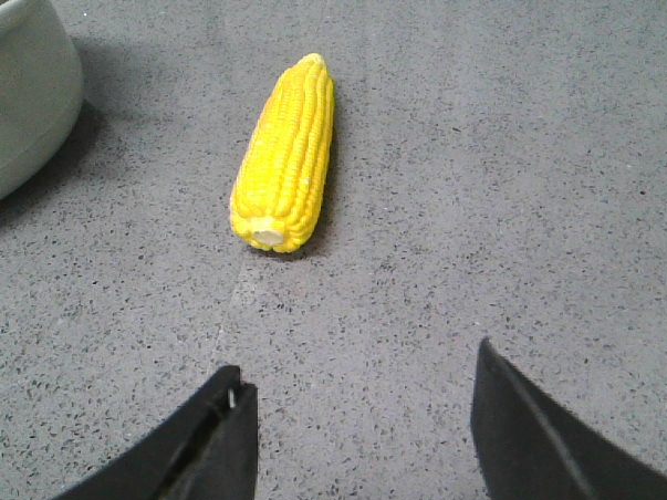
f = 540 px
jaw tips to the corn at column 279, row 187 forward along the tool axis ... 0.19 m.
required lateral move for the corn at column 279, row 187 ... Left.
